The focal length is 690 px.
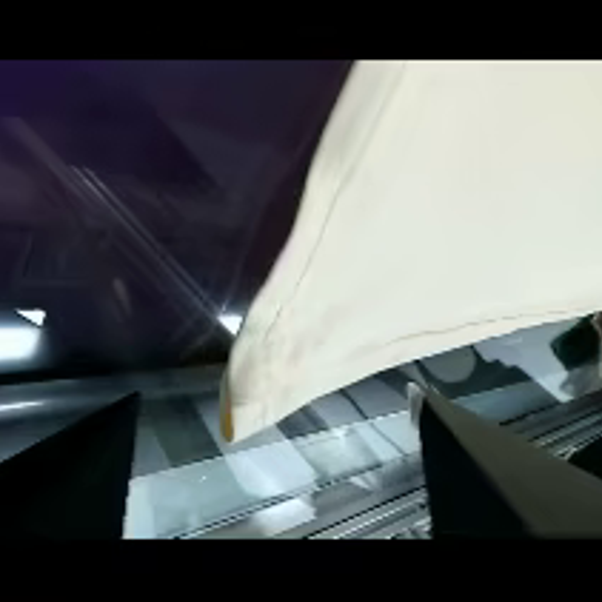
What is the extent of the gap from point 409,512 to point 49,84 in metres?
0.37

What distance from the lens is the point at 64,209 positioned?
0.16 metres

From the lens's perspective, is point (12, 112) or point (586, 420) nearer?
point (12, 112)

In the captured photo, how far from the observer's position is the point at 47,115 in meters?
0.14

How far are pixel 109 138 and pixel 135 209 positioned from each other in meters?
0.02

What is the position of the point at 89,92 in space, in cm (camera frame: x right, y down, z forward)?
(-4.6, -4.5, 14.7)

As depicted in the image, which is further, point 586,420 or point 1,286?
point 586,420

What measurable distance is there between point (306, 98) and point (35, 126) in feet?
0.24

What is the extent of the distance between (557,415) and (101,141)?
0.56m

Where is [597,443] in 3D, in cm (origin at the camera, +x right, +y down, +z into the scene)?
(29.1, 14.0, 68.3)

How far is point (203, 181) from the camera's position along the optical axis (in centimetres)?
18.3

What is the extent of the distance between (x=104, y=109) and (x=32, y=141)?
0.056 ft

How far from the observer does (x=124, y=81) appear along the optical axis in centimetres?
15.0

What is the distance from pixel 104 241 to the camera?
176 mm

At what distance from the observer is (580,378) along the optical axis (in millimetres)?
569

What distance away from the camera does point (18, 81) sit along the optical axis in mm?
136

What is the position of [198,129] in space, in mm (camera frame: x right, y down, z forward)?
(-26, -43, 171)

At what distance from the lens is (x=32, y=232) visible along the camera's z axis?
161mm

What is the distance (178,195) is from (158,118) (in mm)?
24

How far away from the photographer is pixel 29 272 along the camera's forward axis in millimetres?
167
